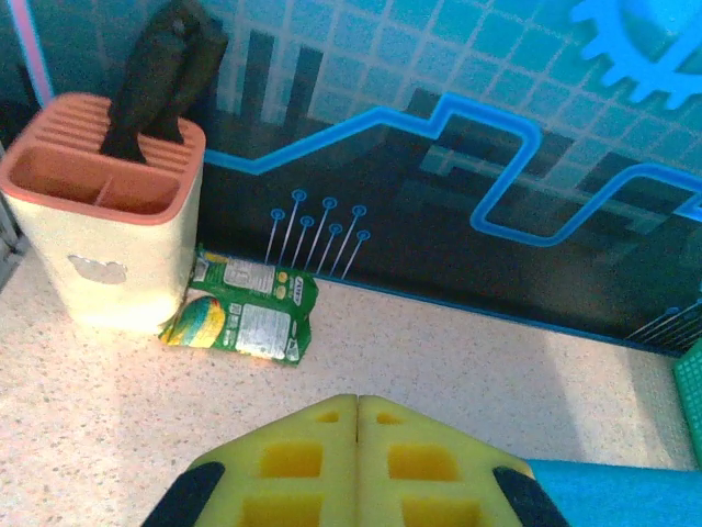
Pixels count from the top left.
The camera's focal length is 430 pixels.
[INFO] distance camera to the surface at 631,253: 551 mm
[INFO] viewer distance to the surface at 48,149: 330 mm
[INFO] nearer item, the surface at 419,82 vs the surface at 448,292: the surface at 419,82
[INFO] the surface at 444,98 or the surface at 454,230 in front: the surface at 444,98
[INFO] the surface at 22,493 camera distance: 364 mm
